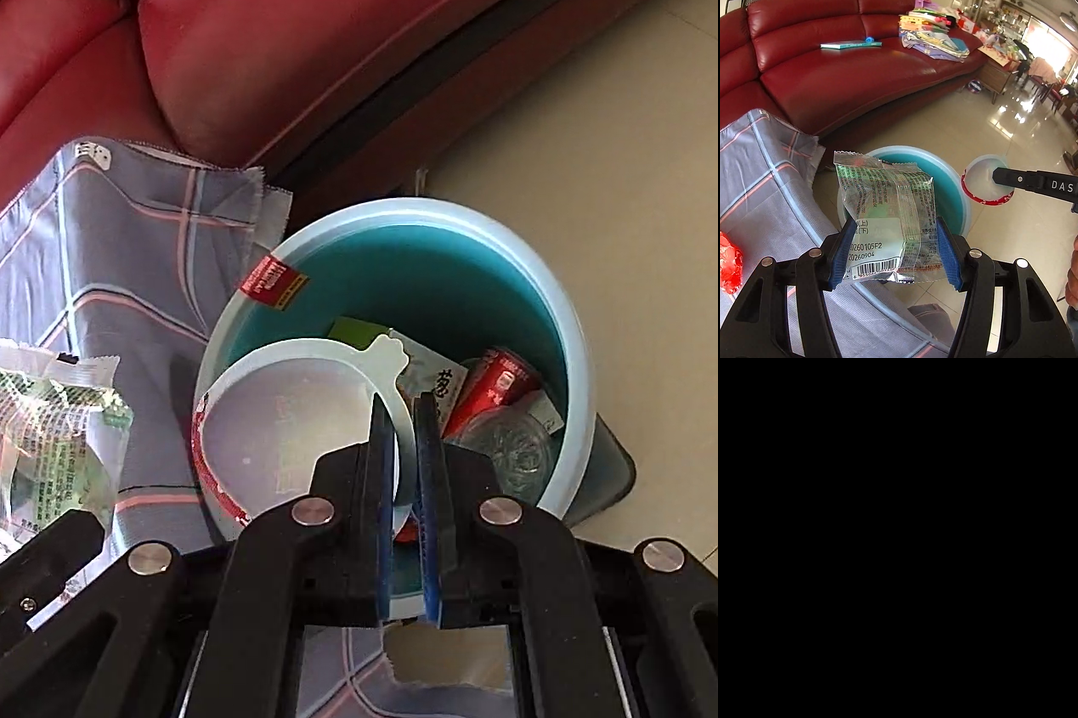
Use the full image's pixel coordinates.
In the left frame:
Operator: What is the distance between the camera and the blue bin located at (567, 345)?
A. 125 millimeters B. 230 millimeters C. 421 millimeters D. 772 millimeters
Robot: B
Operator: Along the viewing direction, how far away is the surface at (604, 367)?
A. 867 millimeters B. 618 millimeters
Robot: B
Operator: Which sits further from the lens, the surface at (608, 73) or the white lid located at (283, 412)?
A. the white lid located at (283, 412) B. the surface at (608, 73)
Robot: B
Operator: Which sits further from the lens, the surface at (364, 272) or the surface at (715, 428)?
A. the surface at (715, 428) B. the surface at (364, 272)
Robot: A
